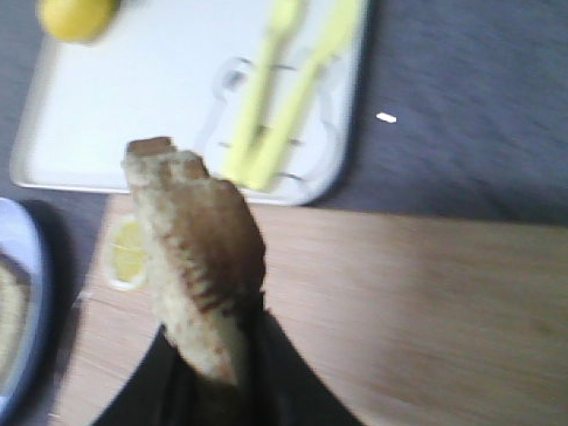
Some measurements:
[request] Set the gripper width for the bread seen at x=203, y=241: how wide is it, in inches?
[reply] 0.8 in
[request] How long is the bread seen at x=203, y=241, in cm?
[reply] 4.5 cm
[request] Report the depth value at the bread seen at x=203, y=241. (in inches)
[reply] 3.9 in
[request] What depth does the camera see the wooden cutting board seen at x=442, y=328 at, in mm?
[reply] 253 mm
